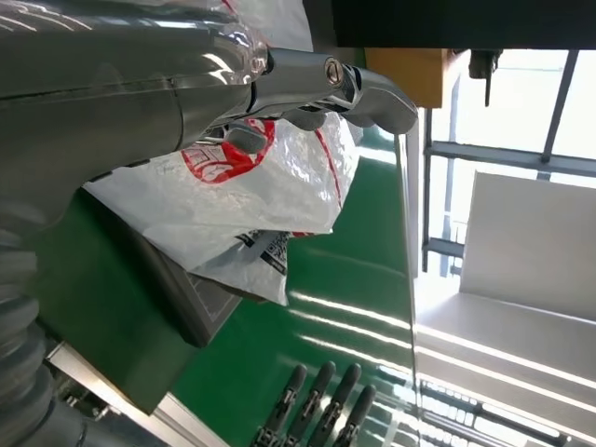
pixel (x=259, y=244) depth value	0.303 m.
pixel (x=527, y=161) depth (from camera)	2.801 m.
pixel (x=256, y=276) range from camera	0.303 m.
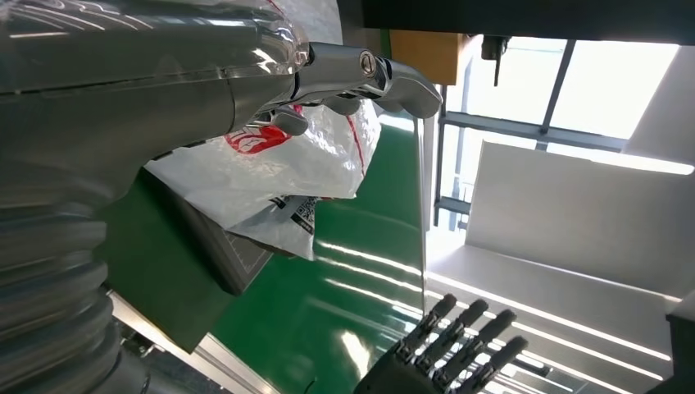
pixel (x=269, y=225) depth value	0.295 m.
pixel (x=283, y=212) depth (from camera)	0.297 m.
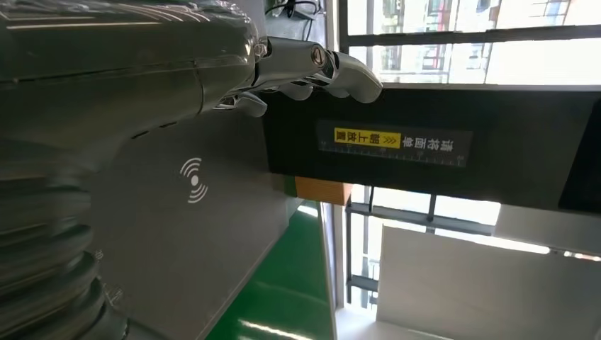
pixel (x=478, y=122) depth value	0.365 m.
pixel (x=564, y=155) depth (from camera)	0.346 m.
